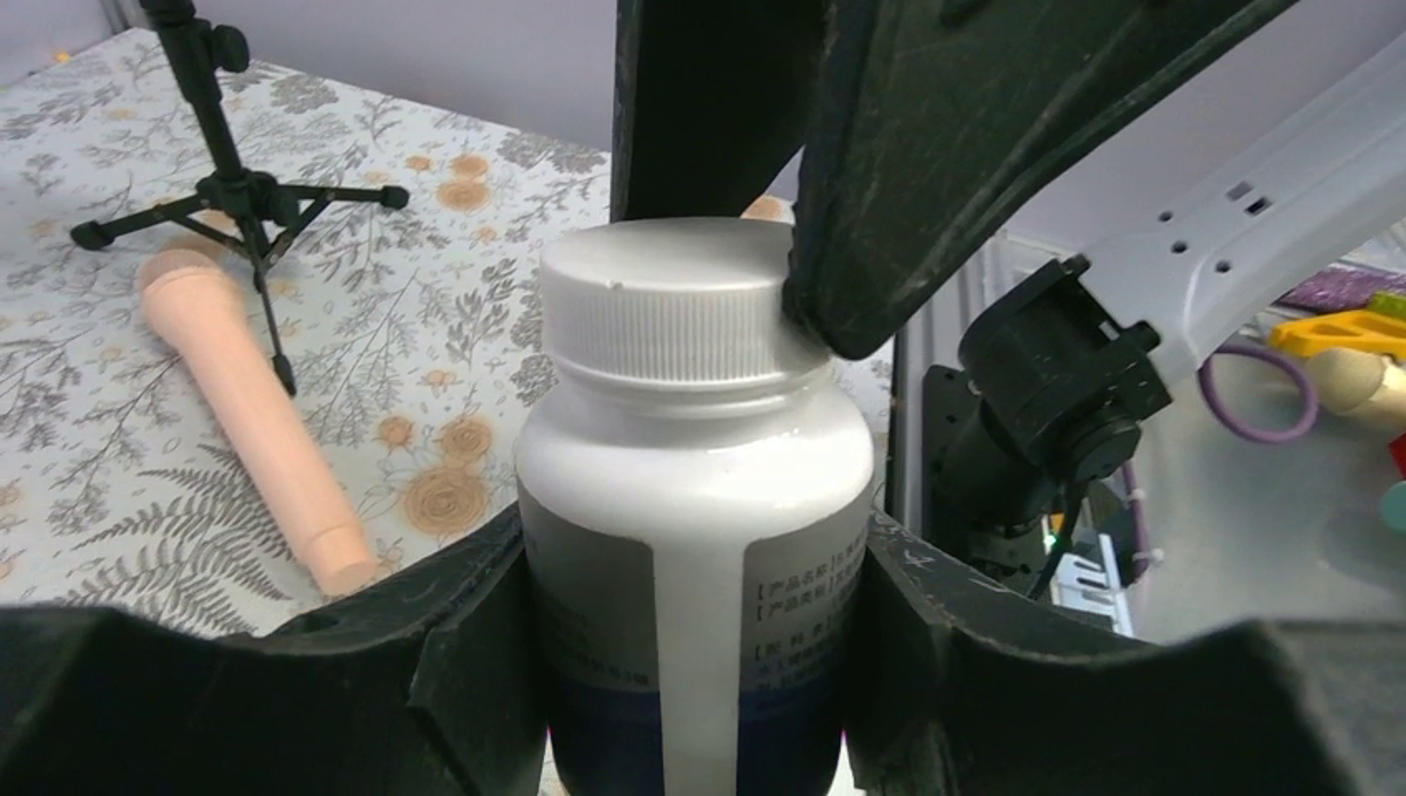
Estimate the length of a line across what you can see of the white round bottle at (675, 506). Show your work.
Real span ~ 4.5 cm
Endpoints: (521, 506), (871, 506)
Span in pixels = 871 - 521 = 350 px
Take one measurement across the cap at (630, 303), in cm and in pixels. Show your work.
Real span ~ 2.8 cm
Endpoints: (542, 308), (779, 297)
Span in pixels = sqrt((779 - 542)**2 + (308 - 297)**2) = 237 px
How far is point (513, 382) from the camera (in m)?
0.435
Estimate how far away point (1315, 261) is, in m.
0.286
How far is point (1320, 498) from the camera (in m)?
0.483
